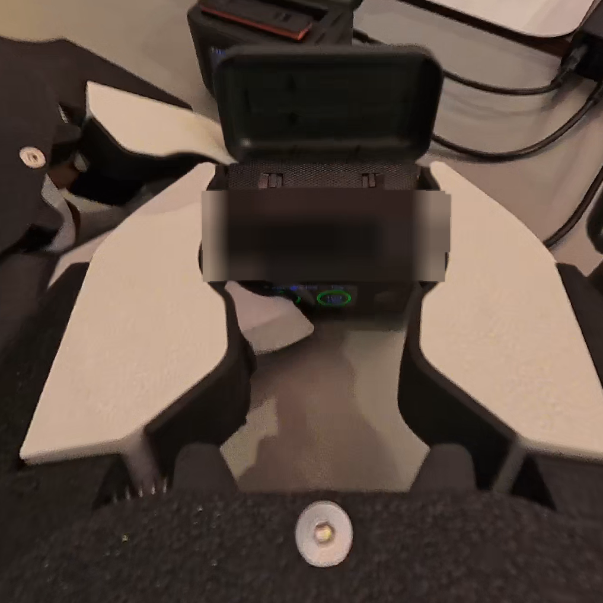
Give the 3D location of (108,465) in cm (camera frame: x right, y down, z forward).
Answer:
(-2.4, 1.9, 6.7)

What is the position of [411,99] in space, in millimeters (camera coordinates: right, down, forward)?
(40, -73, 157)

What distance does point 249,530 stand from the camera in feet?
0.185

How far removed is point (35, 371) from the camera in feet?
0.251

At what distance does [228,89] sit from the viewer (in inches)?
6.09

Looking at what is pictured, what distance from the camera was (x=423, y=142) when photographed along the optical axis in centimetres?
16.8

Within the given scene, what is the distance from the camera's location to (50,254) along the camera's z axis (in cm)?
13.1

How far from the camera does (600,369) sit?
73 mm

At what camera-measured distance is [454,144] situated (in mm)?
225

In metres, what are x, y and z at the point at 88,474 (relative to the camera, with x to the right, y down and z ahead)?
(-0.026, 0.020, 0.066)

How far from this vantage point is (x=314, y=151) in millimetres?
178

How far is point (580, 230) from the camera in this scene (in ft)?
0.694
